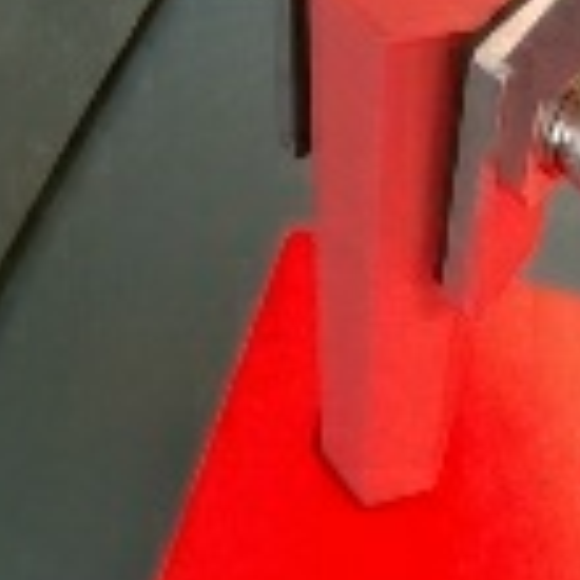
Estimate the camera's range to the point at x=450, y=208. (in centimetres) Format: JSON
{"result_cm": 12.4}
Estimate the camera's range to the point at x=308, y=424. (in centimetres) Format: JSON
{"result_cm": 20.2}
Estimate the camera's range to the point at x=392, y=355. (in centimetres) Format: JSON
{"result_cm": 15.1}
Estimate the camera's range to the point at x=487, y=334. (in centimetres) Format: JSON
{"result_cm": 21.2}
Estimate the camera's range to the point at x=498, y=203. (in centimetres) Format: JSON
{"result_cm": 12.2}
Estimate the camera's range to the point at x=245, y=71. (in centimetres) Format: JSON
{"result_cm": 35.7}
